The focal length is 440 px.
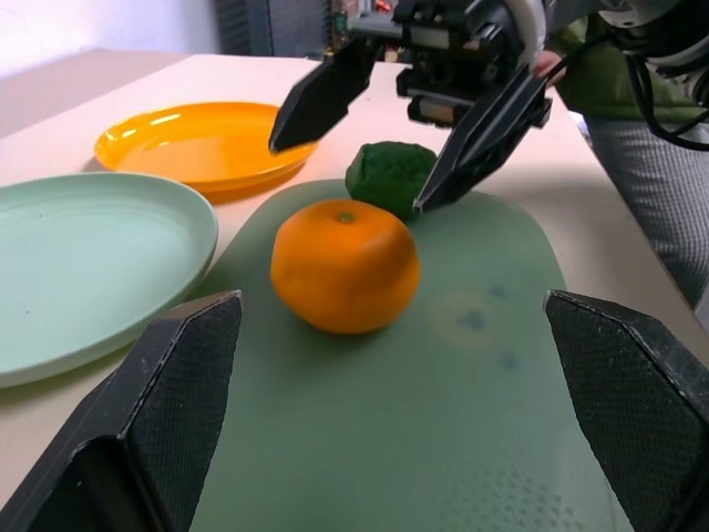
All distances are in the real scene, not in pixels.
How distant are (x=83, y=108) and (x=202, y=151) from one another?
0.246m

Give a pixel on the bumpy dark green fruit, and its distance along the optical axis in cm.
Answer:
(387, 174), 28.7 cm

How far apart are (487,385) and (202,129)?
0.394m

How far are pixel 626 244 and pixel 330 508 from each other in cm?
26.3

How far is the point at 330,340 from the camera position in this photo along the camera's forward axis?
220mm

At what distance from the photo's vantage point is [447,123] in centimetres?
21.6

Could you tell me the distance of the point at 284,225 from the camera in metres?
0.209

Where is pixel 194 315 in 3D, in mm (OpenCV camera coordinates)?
(-29, 8, 78)

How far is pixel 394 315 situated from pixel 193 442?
0.474 ft

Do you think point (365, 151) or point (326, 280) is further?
point (365, 151)

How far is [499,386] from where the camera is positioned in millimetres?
198

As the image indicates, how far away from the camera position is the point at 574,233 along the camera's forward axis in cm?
30.7

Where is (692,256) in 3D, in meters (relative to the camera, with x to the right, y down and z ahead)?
(0.563, -0.020, 0.717)

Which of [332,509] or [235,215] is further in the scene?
[235,215]

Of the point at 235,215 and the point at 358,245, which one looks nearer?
the point at 358,245

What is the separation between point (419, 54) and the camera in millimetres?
202

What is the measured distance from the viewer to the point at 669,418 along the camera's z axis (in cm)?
6.2

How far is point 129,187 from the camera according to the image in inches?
12.61
